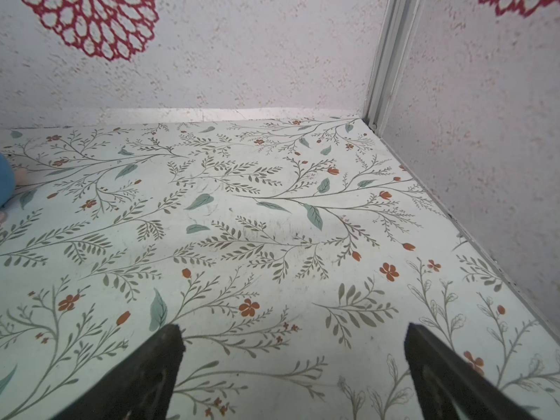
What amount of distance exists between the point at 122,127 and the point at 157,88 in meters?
0.088

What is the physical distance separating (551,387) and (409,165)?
325 millimetres

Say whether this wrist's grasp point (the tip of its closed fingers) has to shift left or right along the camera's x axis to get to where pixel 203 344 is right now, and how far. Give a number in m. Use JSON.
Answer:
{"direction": "left", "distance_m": 0.060}

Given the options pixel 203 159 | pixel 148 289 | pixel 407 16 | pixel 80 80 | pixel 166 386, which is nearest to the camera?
pixel 166 386

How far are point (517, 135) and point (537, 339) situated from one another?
19.2cm

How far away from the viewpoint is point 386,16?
1.262 feet

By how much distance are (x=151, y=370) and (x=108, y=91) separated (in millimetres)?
477

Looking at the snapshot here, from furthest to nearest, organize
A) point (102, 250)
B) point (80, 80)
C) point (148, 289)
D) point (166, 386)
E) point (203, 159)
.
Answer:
1. point (80, 80)
2. point (203, 159)
3. point (102, 250)
4. point (148, 289)
5. point (166, 386)

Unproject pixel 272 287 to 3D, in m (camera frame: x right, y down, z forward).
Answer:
(-0.006, 0.061, 0.201)

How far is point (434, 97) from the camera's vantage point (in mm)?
341

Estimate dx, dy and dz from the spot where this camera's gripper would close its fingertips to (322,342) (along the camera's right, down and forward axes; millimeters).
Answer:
(25, 41, 75)

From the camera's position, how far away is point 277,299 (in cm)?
19.4

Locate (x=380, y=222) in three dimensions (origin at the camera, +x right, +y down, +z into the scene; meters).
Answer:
(0.112, 0.013, 0.253)

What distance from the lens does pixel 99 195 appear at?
0.280 m

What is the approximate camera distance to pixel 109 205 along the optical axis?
0.269m

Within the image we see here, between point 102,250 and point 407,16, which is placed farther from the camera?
point 407,16

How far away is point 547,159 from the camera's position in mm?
214

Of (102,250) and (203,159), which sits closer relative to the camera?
(102,250)

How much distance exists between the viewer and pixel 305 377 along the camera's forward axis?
0.515ft

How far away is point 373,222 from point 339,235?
0.147 feet

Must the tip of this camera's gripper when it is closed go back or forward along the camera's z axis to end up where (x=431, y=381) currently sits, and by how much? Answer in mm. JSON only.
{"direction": "back", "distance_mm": 17}

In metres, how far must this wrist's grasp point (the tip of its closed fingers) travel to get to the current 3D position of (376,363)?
0.103

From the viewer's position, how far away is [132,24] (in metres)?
0.363

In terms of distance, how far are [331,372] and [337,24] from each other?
1.523 feet

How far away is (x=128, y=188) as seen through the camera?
0.288 m

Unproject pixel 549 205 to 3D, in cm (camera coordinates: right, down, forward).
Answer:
(26.9, -0.4, 21.6)
